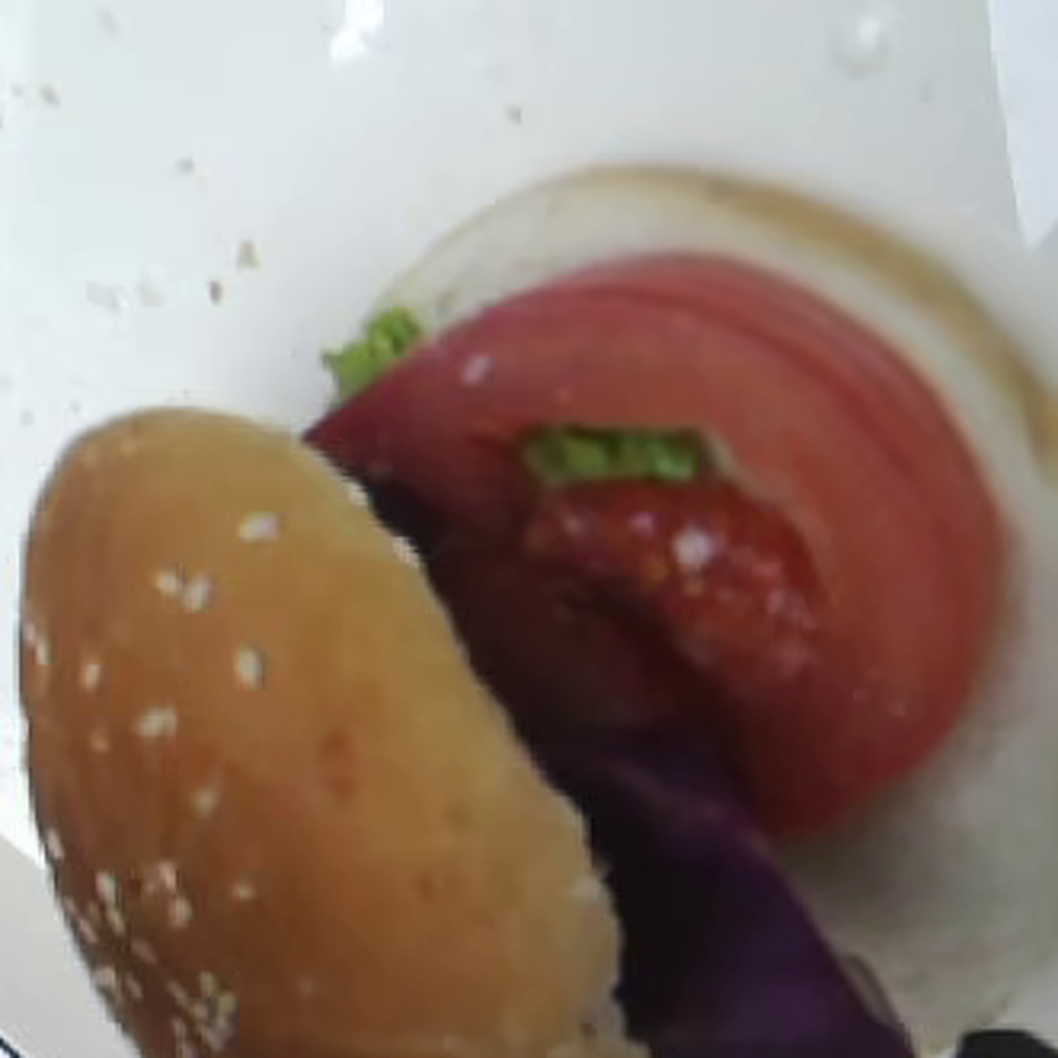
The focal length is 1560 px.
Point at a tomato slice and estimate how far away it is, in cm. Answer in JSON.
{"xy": [816, 583], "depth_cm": 13.4}
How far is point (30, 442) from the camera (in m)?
0.23
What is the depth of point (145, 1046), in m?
0.15
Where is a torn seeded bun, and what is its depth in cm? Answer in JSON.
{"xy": [334, 896], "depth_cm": 11.8}
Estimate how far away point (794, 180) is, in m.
0.15
